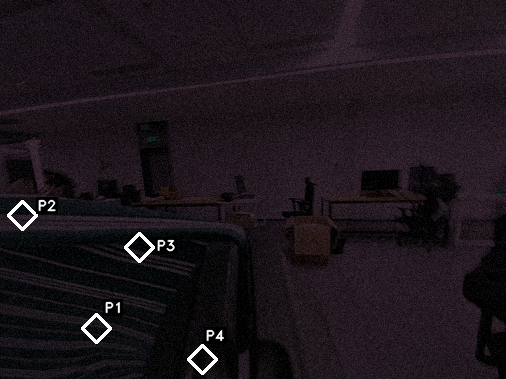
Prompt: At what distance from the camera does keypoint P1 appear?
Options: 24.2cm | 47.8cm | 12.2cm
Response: 12.2cm

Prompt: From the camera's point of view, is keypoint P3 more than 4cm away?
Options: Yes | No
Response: Yes

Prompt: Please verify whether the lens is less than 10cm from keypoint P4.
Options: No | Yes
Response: Yes

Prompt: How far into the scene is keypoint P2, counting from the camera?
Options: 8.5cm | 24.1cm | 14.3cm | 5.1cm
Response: 8.5cm

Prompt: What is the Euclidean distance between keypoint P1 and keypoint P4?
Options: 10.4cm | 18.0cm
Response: 10.4cm

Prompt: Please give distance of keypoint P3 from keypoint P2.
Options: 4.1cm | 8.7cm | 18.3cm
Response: 4.1cm

